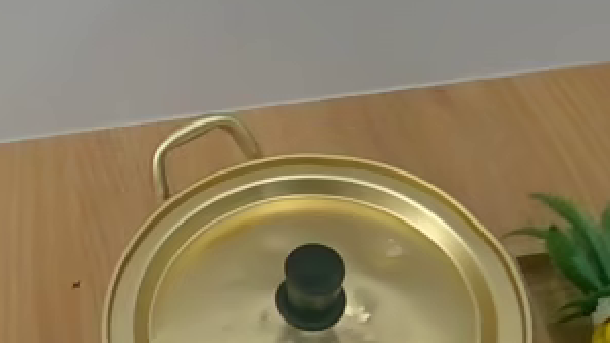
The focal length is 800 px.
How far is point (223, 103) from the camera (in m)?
0.489
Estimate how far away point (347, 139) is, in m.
0.477
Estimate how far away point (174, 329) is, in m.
0.321
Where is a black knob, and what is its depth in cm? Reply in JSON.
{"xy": [311, 295], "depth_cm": 29.7}
